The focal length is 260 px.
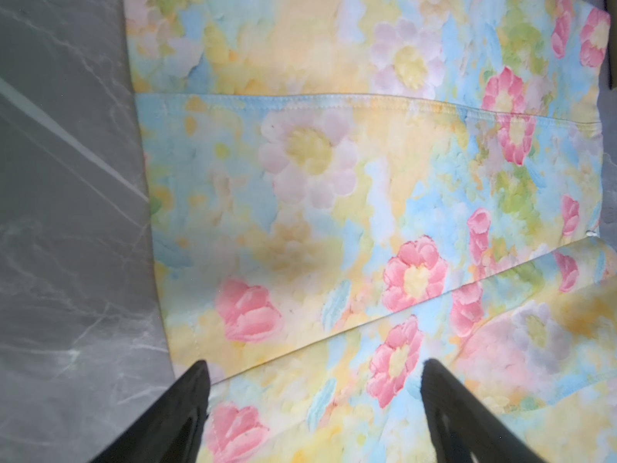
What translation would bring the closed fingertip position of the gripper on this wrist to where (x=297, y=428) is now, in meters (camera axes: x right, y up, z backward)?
(-0.008, -0.052, -0.051)

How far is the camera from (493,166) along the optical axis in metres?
0.172

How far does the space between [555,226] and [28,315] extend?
32.6 cm

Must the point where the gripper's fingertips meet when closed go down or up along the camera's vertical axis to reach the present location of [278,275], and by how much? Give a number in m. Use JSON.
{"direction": "up", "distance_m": 0.028}

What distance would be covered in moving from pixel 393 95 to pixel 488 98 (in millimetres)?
82

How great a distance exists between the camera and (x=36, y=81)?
0.108 metres

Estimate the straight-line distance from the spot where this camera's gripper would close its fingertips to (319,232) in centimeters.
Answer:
6.3

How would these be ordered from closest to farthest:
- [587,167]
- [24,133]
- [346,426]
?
[24,133] → [346,426] → [587,167]

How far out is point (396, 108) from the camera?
5.41 inches

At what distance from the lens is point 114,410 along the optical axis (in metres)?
0.123

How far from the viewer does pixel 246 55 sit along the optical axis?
0.409 ft

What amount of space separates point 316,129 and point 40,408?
0.546 ft

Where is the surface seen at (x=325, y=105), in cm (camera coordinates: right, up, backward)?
(0.9, 5.9, -12.9)

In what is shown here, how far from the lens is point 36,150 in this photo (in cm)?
10.9

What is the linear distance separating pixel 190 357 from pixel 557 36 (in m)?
0.323

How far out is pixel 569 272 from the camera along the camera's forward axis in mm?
205

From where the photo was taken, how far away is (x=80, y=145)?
0.372 ft

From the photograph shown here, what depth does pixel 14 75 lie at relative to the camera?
106mm

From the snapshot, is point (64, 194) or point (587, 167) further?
point (587, 167)

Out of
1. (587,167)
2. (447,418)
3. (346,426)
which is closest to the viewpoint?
(447,418)

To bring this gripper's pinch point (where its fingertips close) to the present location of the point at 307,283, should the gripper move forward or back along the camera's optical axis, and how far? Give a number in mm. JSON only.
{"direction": "forward", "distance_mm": 42}

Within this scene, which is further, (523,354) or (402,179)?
(523,354)

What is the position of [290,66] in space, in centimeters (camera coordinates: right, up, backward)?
(-0.9, 7.5, -12.5)

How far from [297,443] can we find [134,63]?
0.644ft

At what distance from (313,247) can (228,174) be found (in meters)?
0.055

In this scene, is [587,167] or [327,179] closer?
[327,179]

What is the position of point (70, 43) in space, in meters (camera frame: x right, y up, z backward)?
(-0.099, 0.073, -0.110)
